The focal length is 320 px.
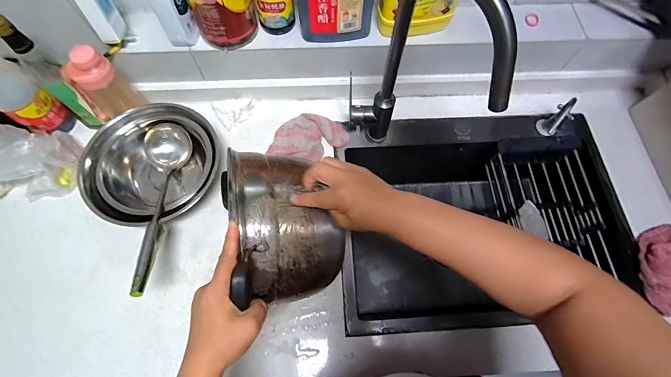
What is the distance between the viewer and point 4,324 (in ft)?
1.797

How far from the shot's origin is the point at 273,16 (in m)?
0.606

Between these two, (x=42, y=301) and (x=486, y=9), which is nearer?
(x=486, y=9)

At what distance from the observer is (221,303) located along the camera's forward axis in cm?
32.3

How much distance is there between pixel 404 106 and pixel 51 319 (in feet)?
2.615

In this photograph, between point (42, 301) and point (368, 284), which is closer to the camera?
point (42, 301)

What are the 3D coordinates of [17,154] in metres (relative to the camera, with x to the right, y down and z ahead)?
(-0.555, -0.059, 0.567)

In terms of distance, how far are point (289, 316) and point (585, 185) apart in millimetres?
677

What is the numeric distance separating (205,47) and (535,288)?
66.9 centimetres

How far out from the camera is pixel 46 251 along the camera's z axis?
0.607 meters

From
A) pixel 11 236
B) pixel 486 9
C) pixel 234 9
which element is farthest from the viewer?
pixel 11 236

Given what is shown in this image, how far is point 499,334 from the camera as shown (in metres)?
0.574

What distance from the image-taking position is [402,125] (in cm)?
73.0

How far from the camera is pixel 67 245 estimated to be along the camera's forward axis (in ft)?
2.015

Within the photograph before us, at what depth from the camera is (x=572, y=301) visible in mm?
302

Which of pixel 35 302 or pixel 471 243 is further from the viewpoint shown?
pixel 35 302

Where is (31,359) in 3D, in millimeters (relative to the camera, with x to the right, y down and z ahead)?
(-502, 282, 537)

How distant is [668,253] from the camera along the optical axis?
0.582m

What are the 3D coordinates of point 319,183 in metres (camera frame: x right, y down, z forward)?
(-0.019, -0.006, 0.401)

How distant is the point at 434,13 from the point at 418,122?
0.223 meters

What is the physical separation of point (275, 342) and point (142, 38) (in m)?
0.625

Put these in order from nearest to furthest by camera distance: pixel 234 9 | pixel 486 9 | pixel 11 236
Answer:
1. pixel 486 9
2. pixel 234 9
3. pixel 11 236

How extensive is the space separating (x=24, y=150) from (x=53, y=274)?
0.736ft
